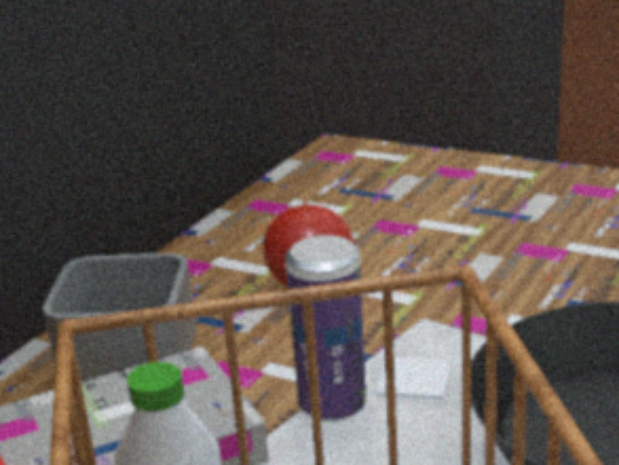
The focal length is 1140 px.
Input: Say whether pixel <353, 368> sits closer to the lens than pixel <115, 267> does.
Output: Yes
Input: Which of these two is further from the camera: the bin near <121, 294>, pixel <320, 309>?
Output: The bin near <121, 294>.
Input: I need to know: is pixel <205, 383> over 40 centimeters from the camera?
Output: Yes
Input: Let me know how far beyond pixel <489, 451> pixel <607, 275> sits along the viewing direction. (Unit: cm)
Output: Depth difference is 35.9 centimeters.
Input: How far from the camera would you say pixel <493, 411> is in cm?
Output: 67.2 centimeters from the camera.
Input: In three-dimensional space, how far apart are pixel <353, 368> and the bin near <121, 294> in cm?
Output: 26.1 centimeters
